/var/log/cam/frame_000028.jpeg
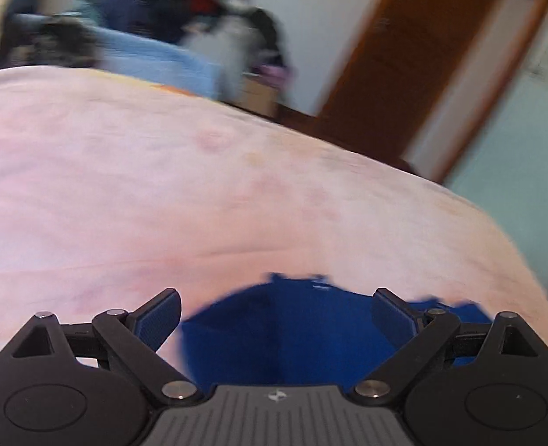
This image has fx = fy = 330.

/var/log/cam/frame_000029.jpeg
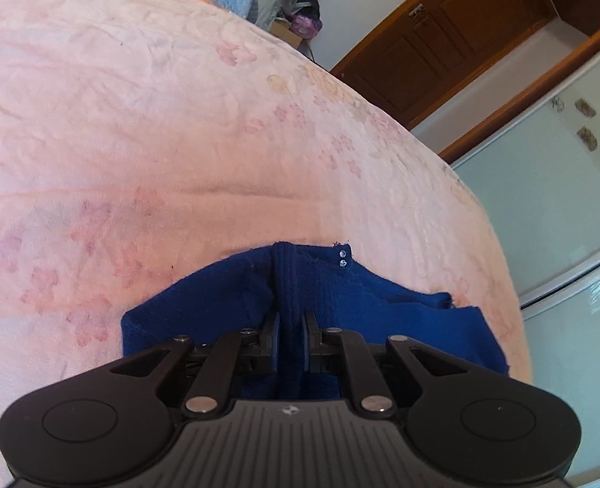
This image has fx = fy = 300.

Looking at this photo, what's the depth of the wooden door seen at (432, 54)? It's roughly 66.3 inches from the lens.
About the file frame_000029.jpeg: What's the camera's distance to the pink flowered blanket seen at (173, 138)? About 6.7 inches from the camera.
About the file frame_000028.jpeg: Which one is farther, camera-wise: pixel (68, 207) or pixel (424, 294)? Pixel (424, 294).
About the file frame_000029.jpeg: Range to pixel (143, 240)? Estimated at 5.2 inches.
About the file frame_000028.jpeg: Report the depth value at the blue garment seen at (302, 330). The camera is 10.0 inches from the blue garment seen at (302, 330).
